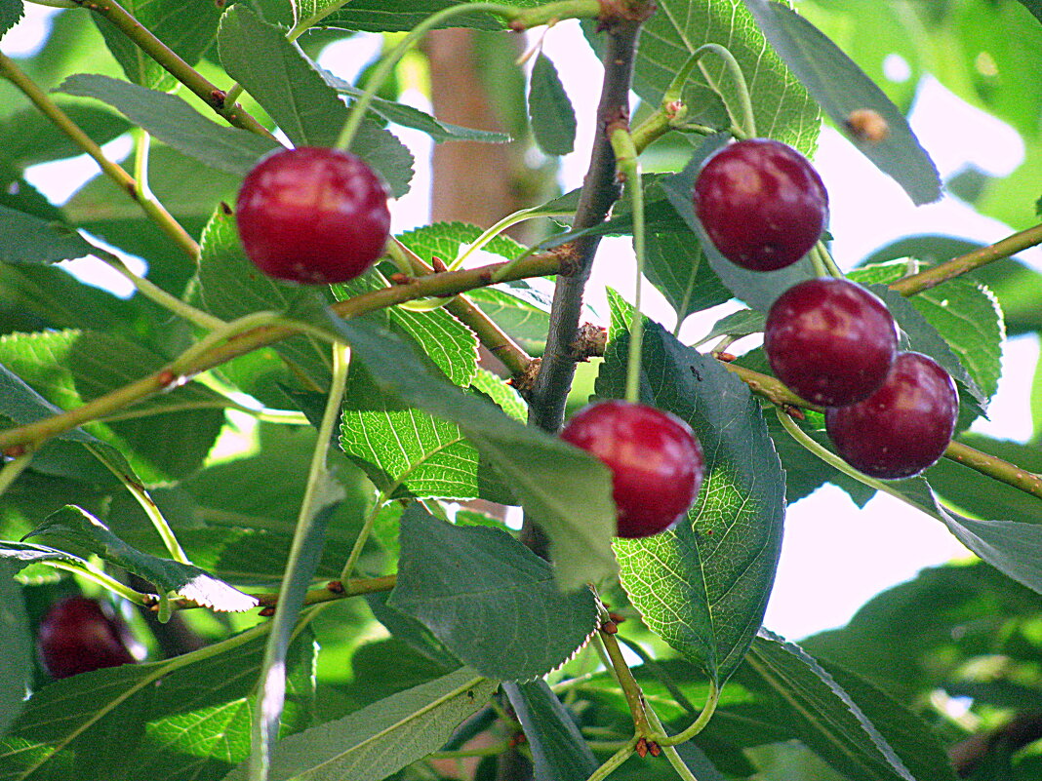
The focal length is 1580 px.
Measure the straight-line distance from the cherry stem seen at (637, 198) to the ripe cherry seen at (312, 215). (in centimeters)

approximately 4.2 centimeters

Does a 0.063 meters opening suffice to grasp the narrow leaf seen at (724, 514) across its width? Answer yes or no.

yes

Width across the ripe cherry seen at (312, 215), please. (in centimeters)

approximately 1.9 centimeters

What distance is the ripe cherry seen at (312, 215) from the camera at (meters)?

approximately 0.193 meters

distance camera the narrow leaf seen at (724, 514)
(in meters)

approximately 0.257 meters

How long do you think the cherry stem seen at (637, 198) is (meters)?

approximately 0.036 meters

